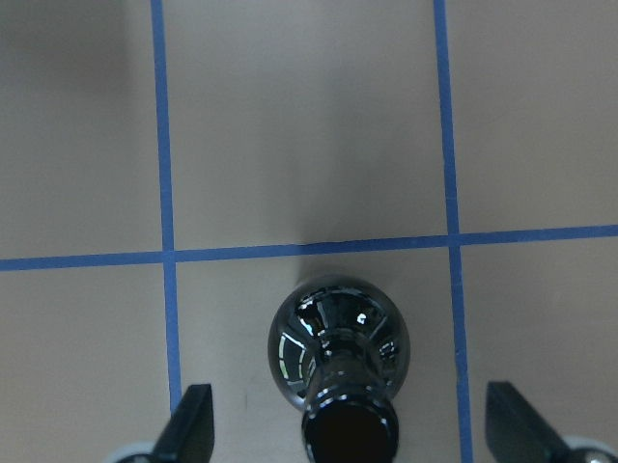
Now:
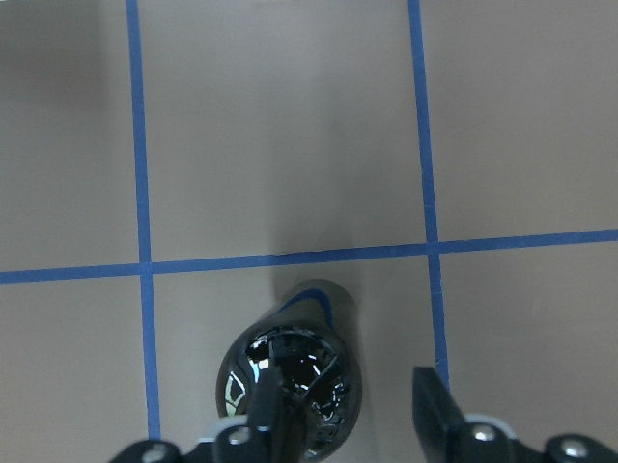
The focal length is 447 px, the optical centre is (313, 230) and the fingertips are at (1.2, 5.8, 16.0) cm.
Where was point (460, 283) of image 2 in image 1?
[480, 275]
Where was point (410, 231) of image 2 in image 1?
[432, 223]
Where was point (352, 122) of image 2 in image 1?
[375, 113]
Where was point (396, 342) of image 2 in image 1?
[417, 332]
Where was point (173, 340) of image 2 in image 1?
[196, 328]
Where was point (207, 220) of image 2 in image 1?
[230, 209]
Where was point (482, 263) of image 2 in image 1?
[503, 256]
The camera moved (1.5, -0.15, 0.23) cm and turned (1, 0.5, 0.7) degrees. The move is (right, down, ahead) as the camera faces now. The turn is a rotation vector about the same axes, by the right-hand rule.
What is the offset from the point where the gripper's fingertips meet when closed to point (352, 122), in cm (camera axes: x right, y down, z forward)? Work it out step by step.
In image 1: (375, 113)
Lens distortion: small
With the camera's turn undone = (375, 113) rotated by (-1, -0.5, -0.7) degrees = (369, 121)
Shift in x = 369 - 352 = 17 px
Pixels from centre = 369 - 313 = 56 px
Depth = (focal length · move right - pixels from centre · move ahead) / shift = (447 · 1.5 - 56 · 0.23) / 17 = (670.5 - 12.88) / 17 = 657.62 / 17 = 38.7 cm
Right of the camera = (x - centre x) · depth / focal length = (352 - 313) · 38.7 / 447 = 3.4 cm
Down from the camera = (y - centre y) · depth / focal length = (122 - 230) · 38.7 / 447 = -9.4 cm
From the fingertips = (right, down, depth) - fingertips = (3.4, -9.4, 38.7) - (1.2, 5.8, 16.0) = (2.2, -15.2, 22.7) cm
Would the fingertips close on that exact spot? no
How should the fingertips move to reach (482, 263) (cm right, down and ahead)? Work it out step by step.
In image 1: (503, 256)
Lens distortion: small
With the camera's turn undone = (503, 256) rotated by (-1, -0.5, -0.7) degrees = (499, 261)
Shift in x = 499 - 482 = 17 px
Pixels from centre = 499 - 313 = 186 px
Depth = (focal length · move right - pixels from centre · move ahead) / shift = (447 · 1.5 - 186 · 0.23) / 17 = (670.5 - 42.78) / 17 = 627.72 / 17 = 36.9 cm
Right of the camera = (x - centre x) · depth / focal length = (482 - 313) · 36.9 / 447 = 14.0 cm
Down from the camera = (y - centre y) · depth / focal length = (263 - 230) · 36.9 / 447 = 2.7 cm
From the fingertips = (right, down, depth) - fingertips = (14.0, 2.7, 36.9) - (1.2, 5.8, 16.0) = (12.8, -3.1, 20.9) cm
Would the fingertips close on that exact spot? no
